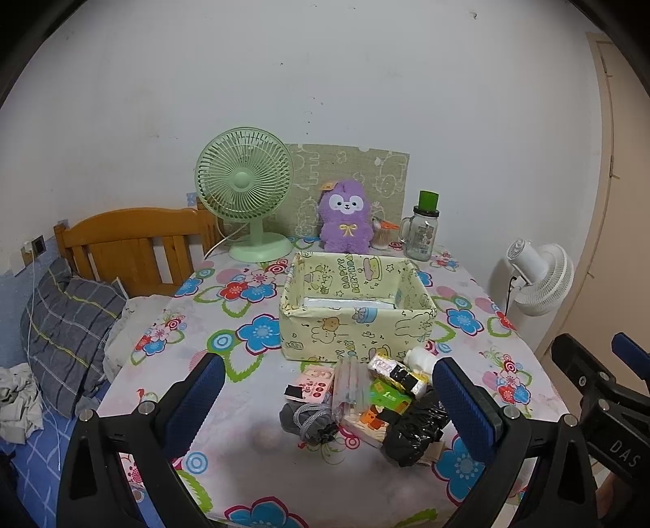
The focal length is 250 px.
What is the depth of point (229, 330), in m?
0.390
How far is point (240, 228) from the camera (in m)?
0.743
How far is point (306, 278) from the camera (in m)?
0.438
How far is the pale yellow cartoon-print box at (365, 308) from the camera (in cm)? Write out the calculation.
Real size ≈ 19.3 cm
Edge pixels: (279, 305), (435, 312)
Size in pixels = √((435 - 279)² + (312 - 305)²) = 156 px
Distance from the camera = focal length · real size / size in pixels = 250 · 19.3 / 156 = 30.9 cm
